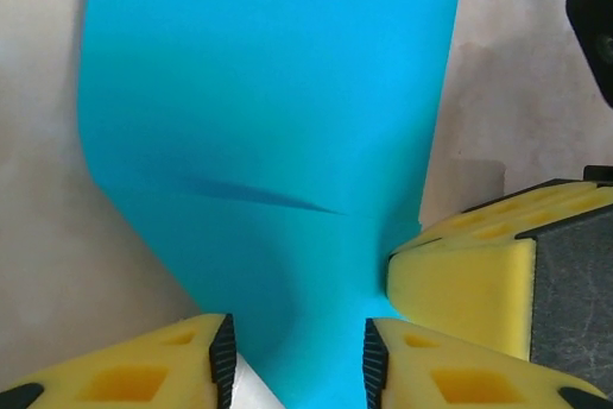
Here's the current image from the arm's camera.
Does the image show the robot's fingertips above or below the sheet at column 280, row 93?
Below

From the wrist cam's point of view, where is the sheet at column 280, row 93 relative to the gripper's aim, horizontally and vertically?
Left: 0.5 centimetres, then up: 3.9 centimetres

